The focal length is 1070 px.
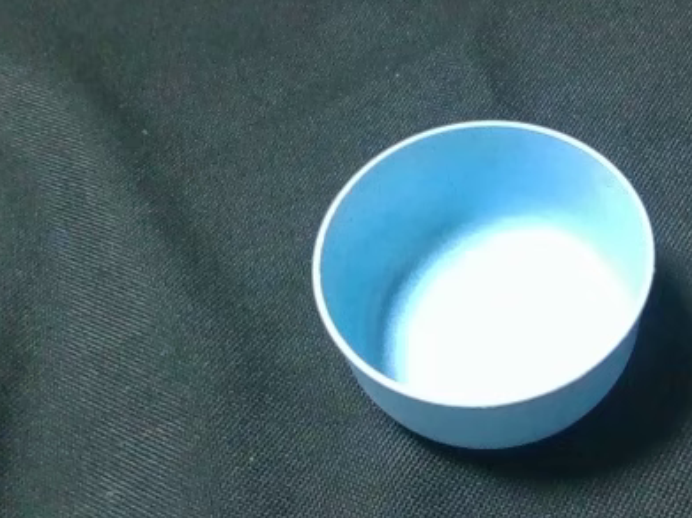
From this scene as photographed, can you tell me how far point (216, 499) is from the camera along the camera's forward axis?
38.3cm

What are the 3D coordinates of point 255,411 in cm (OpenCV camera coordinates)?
(-3.4, 5.7, 40.0)

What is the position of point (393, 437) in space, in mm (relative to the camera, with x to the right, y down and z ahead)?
(17, 64, 386)

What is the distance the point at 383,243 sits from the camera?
1.342 feet

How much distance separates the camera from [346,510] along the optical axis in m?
0.374

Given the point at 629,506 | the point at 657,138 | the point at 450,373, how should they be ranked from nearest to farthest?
1. the point at 629,506
2. the point at 450,373
3. the point at 657,138

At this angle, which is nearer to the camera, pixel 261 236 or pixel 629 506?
pixel 629 506

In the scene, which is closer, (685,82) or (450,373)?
(450,373)

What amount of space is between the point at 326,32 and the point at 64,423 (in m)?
0.216

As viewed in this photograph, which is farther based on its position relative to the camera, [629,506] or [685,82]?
[685,82]

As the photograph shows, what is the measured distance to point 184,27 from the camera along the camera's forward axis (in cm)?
52.2

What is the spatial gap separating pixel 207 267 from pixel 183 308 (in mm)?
21

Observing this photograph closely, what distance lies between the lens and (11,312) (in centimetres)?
44.2

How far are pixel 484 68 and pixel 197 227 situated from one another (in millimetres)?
144

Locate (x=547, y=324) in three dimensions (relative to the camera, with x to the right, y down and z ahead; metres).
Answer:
(0.075, 0.024, 0.401)

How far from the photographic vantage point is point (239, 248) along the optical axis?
1.456 ft

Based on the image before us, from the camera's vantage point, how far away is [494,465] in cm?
37.4

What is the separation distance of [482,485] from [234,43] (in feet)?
0.816

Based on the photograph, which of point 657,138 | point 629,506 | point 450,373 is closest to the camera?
point 629,506

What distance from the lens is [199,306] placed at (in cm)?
42.9

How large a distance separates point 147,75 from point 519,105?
17.5 centimetres

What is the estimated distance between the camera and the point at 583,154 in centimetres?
37.4

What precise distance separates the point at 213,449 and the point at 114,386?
0.166ft
